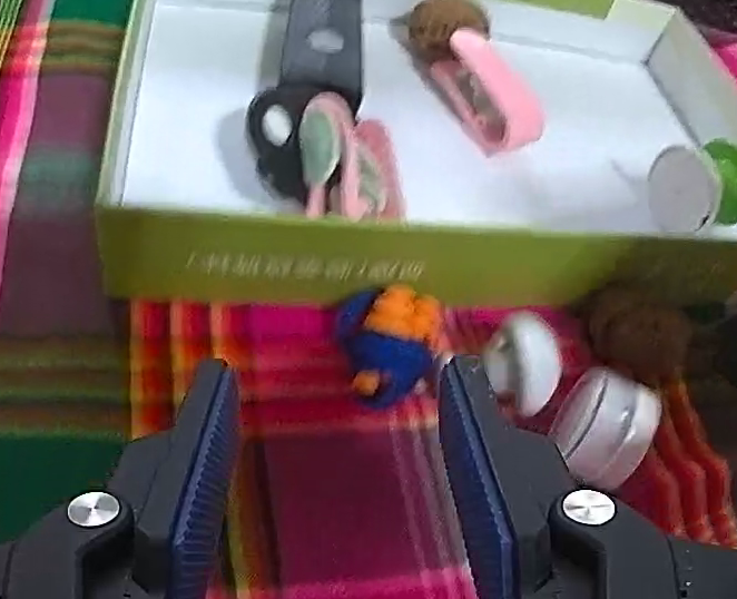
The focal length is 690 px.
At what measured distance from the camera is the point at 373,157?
0.606 feet

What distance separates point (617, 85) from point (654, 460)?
181 mm

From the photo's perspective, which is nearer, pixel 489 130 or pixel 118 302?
pixel 118 302

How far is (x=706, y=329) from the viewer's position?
0.694 feet

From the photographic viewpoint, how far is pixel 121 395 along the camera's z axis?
15.4 cm

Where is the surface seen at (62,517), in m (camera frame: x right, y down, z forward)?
(-0.037, 0.028, 0.077)

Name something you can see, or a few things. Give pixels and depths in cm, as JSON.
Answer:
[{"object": "pink clip", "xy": [489, 98], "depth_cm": 22.8}, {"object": "blue-orange toy", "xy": [391, 337], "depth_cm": 16.3}, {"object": "white-green spool", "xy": [706, 187], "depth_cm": 21.2}, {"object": "brown ball", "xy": [444, 26], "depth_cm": 24.1}, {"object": "green box lid", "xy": [428, 265], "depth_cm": 17.1}]

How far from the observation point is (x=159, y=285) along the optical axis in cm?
16.4

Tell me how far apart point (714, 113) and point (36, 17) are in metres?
0.28

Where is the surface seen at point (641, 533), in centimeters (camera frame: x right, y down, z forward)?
(3.3, 3.0, 7.6)

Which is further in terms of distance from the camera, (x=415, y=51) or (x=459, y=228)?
(x=415, y=51)

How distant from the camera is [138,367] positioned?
159 millimetres

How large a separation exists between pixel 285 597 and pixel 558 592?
0.267ft

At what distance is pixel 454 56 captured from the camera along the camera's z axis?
0.813 feet

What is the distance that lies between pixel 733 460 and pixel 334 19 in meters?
0.20

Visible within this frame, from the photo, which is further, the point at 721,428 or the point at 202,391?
the point at 721,428

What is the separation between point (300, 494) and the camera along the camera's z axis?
0.15 meters

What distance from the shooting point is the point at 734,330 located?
0.14 meters
